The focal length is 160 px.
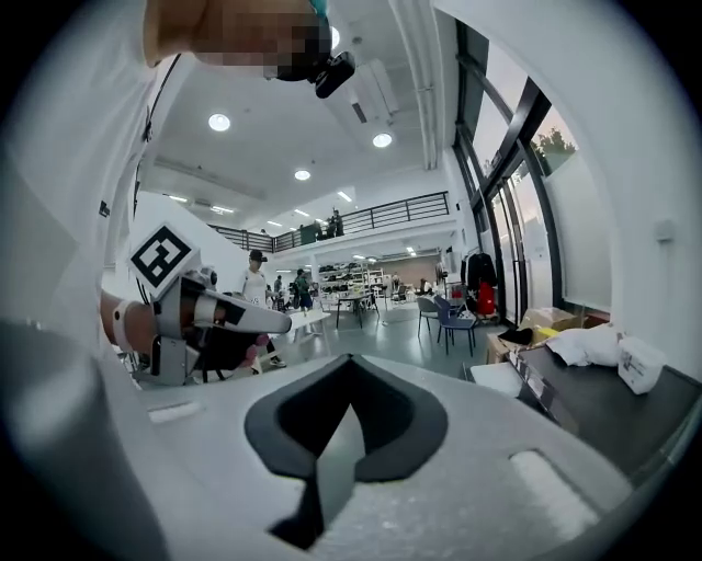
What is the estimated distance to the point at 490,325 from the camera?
246.2cm

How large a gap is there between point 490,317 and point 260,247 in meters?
7.773

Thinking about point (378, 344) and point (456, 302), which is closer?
point (378, 344)

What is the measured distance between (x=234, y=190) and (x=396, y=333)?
745.8 cm

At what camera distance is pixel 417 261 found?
20.369 feet

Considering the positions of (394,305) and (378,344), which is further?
(394,305)

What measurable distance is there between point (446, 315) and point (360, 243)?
13.048ft

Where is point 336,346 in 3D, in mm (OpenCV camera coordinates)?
(-270, 1301, 2912)

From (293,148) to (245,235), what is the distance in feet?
12.535

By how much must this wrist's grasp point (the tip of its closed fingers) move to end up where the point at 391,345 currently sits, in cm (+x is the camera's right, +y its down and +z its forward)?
(68.8, 112.8, 254.9)

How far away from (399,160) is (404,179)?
65.0 centimetres

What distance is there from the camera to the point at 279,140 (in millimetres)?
3802

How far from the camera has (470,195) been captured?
333.2 centimetres

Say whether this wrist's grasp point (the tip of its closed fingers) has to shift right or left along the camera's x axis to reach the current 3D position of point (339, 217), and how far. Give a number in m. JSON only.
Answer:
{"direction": "left", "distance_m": 0.426}

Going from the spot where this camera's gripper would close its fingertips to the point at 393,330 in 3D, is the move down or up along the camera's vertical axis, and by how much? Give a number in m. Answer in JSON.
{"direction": "down", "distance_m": 1.103}

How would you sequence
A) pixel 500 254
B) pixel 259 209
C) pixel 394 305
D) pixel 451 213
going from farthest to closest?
1. pixel 259 209
2. pixel 394 305
3. pixel 451 213
4. pixel 500 254

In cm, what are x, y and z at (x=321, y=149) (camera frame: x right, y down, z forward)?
(-90.6, -397.4, 442.8)

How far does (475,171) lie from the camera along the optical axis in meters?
2.558

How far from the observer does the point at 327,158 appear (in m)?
4.810

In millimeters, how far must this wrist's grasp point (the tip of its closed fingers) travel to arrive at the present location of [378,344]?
2968

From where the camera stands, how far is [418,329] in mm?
2954

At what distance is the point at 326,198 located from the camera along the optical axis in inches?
256.66

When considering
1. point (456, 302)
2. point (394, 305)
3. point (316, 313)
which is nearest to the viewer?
point (316, 313)

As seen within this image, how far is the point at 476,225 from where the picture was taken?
130.99 inches

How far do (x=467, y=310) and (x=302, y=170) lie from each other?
611.1 cm

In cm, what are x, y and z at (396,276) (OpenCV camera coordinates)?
(176.7, 1.6, 629.7)

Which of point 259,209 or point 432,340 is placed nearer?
point 432,340
